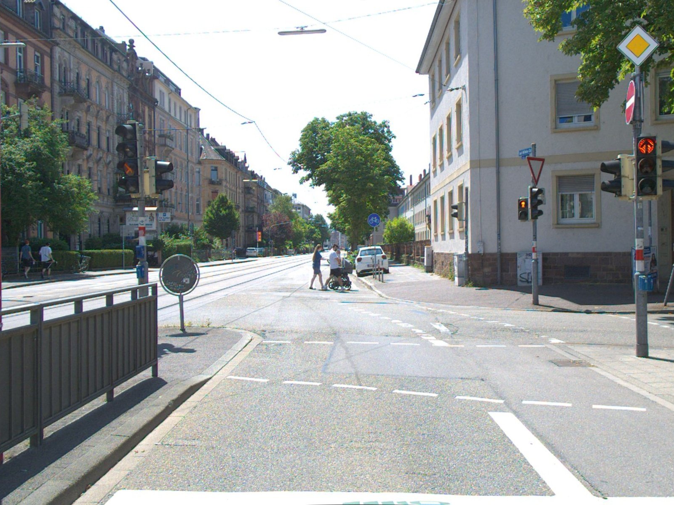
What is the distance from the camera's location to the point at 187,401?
674 centimetres

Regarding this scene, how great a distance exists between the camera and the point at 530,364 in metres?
9.16

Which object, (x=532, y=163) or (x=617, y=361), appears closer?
(x=617, y=361)

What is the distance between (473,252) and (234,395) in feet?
55.8

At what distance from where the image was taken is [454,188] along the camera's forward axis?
26.8m

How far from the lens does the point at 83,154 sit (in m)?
53.8

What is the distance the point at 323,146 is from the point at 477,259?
38.2 meters

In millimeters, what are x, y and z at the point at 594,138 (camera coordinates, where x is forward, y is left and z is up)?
(21629, -8290, 3497)

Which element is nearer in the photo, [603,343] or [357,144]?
[603,343]

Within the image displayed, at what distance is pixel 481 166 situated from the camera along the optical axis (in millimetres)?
23011

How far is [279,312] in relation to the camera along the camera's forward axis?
636 inches

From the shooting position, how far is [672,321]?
13219 mm

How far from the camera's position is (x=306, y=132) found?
6266 cm

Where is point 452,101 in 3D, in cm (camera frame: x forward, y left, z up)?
(2691, -460, 574)

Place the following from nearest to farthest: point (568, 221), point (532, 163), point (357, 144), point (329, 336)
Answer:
point (329, 336) < point (532, 163) < point (568, 221) < point (357, 144)

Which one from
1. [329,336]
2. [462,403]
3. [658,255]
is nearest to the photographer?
[462,403]

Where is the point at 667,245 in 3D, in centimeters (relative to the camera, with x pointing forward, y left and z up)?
(2112, -1044, 20)

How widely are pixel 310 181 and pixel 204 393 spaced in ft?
195

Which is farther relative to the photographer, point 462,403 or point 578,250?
point 578,250

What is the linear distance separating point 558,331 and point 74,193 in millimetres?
31730

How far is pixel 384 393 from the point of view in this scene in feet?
24.1

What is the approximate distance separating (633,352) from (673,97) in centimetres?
1375

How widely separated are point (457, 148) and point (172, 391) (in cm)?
2037
